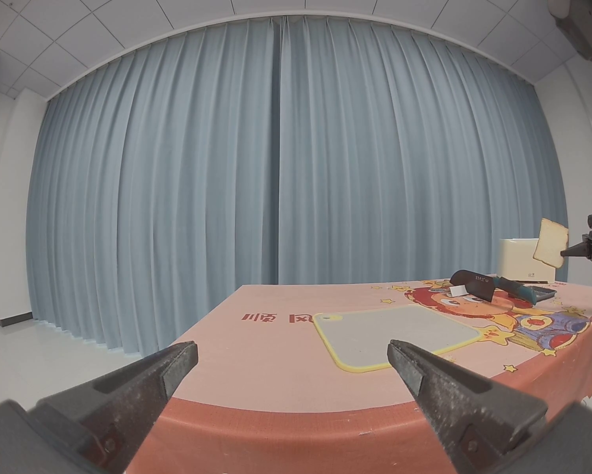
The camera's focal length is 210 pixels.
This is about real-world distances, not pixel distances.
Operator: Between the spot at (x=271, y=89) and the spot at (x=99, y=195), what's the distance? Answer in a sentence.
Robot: Between the spot at (x=271, y=89) and the spot at (x=99, y=195), the distance is 144.8 centimetres.
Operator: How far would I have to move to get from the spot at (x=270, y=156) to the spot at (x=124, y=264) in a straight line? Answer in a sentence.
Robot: From the spot at (x=270, y=156) to the spot at (x=124, y=264) it is 123.0 centimetres.
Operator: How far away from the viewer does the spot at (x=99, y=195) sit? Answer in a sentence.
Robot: From the viewpoint of this photo, the spot at (x=99, y=195) is 113.8 centimetres away.
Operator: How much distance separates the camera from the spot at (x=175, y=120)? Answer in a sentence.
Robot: Seen from the camera, the spot at (x=175, y=120) lies at a depth of 117.7 centimetres.
